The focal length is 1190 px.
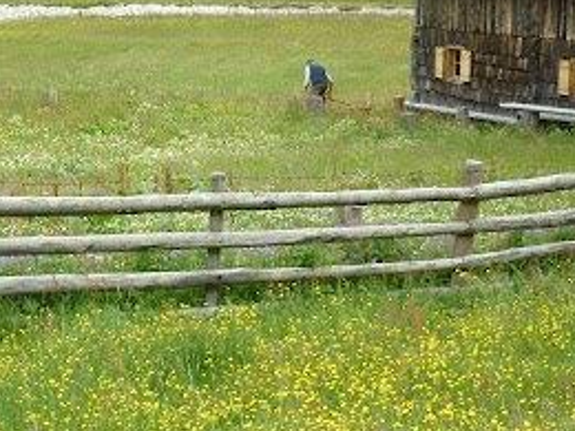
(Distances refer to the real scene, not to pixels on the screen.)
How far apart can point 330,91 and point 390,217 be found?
18.0 metres

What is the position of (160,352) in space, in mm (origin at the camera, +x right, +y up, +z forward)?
(-1150, -1238, 10809)

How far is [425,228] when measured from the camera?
43.8ft

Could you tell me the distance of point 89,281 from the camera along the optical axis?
1194 cm

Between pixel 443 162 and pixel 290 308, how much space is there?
11992 millimetres

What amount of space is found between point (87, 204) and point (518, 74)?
71.6 feet

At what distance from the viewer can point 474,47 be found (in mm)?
32822

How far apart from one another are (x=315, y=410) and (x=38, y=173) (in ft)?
36.7

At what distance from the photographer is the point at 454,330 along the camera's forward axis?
11862 mm

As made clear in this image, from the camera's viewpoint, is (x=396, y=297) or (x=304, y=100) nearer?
(x=396, y=297)

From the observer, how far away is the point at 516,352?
11371 millimetres

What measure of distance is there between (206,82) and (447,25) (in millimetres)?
8108

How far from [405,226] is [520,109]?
59.9 feet

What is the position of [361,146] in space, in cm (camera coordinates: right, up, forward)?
(155, 146, 2551)

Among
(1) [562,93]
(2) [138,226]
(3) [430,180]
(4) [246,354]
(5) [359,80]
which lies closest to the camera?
(4) [246,354]

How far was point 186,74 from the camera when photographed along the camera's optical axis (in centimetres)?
3978

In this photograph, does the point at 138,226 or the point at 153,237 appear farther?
the point at 138,226

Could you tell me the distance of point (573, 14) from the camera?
30198 mm

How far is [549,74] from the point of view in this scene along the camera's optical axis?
31.1m

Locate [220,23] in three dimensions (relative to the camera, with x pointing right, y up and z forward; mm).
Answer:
(-3187, 9212, 56626)

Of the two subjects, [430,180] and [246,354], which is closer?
[246,354]

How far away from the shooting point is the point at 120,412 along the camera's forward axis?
372 inches

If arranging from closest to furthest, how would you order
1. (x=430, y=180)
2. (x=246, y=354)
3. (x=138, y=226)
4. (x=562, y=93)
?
(x=246, y=354)
(x=138, y=226)
(x=430, y=180)
(x=562, y=93)
